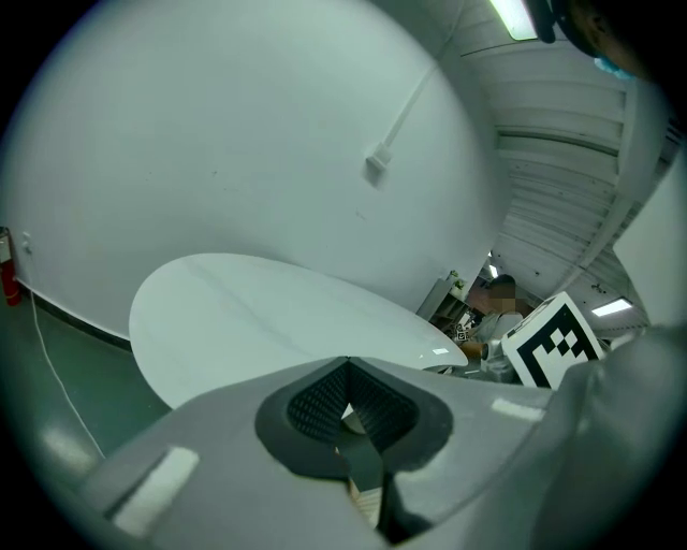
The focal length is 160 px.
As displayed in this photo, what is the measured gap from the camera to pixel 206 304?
9.60 inches

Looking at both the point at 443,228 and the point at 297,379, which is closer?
the point at 297,379

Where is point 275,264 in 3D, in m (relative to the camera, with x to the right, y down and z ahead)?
(-0.253, -0.046, 0.572)

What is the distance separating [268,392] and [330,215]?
656 mm

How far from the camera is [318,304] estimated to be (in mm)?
464

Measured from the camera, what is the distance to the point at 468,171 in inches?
33.75

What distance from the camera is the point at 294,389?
6.4 cm

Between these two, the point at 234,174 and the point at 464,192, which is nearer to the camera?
the point at 234,174

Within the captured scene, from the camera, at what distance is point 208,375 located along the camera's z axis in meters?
0.15

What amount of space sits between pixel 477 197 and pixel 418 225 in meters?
0.76

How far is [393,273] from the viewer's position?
0.96 meters

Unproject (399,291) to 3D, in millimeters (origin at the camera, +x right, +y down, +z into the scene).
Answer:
(382, 98, 1066)

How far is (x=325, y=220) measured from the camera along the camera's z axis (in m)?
0.64

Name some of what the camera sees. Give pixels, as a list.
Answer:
- person [500, 297]

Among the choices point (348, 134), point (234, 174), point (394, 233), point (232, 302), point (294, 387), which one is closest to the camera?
point (294, 387)

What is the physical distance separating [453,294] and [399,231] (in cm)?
88.2

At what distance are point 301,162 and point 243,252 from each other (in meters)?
0.40

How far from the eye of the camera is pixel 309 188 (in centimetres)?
55.8
